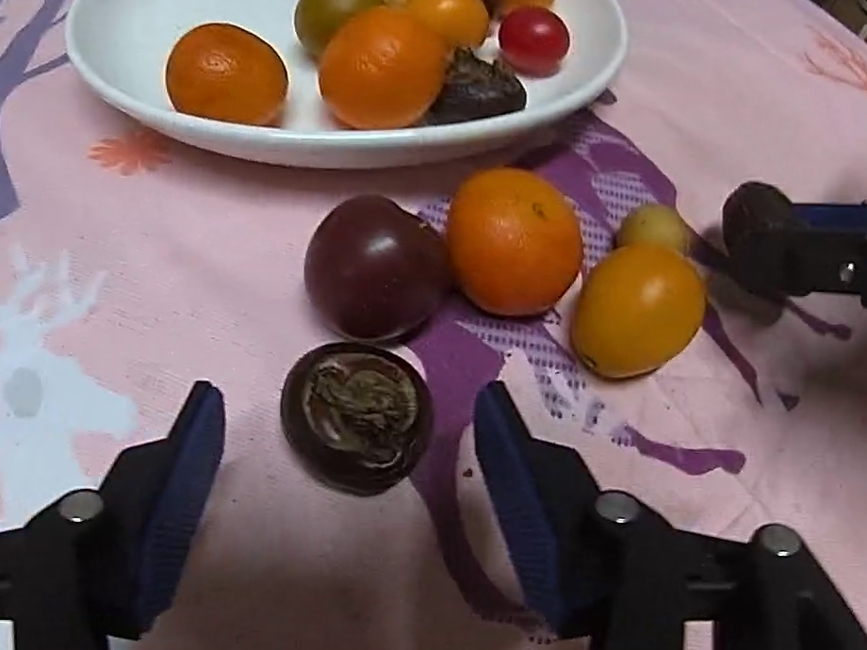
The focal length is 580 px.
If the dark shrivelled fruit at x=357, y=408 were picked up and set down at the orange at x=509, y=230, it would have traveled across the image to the right.
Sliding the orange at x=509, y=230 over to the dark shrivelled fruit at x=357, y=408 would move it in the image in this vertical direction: down.
